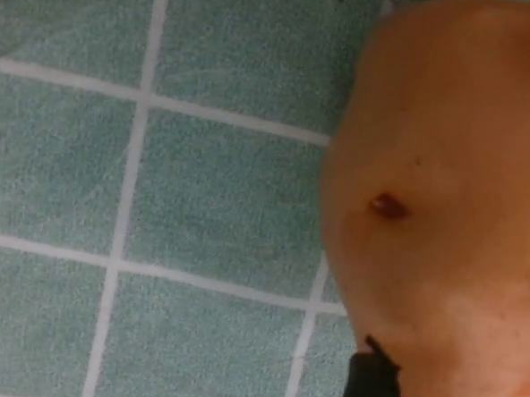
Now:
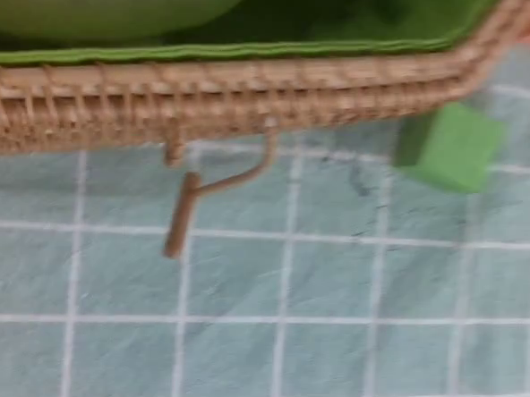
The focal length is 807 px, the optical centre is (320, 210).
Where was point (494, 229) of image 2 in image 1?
out of view
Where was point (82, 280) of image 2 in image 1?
out of view
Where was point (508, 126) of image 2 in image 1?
out of view
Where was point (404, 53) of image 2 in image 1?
out of view
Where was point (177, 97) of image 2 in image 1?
out of view
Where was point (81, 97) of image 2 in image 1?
out of view
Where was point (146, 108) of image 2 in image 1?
out of view
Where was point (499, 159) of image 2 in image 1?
out of view
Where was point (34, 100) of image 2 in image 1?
out of view
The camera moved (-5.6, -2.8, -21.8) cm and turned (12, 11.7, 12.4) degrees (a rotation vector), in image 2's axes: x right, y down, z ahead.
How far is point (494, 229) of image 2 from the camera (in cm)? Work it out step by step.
Match in image 1: out of view, so can't triangulate
Depth ≈ 41.7 cm
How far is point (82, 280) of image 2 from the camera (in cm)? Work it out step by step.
Match in image 1: out of view, so can't triangulate
Depth ≈ 35.1 cm
